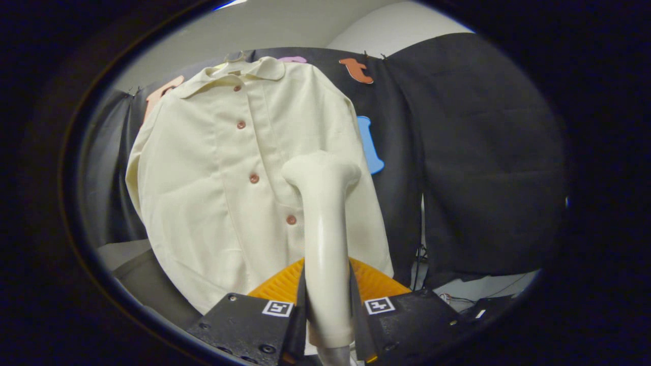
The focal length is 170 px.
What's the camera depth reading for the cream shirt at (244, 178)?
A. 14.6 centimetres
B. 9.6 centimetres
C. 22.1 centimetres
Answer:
C
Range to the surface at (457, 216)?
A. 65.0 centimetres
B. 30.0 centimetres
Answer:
A
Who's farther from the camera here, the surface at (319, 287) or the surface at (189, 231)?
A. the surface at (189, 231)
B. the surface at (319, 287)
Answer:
A
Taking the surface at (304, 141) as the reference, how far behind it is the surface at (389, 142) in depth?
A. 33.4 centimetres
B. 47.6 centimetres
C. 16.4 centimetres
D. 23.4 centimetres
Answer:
B
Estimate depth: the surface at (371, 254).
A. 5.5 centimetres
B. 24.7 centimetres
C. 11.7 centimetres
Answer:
B
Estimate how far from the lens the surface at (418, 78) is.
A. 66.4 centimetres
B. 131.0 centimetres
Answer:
A
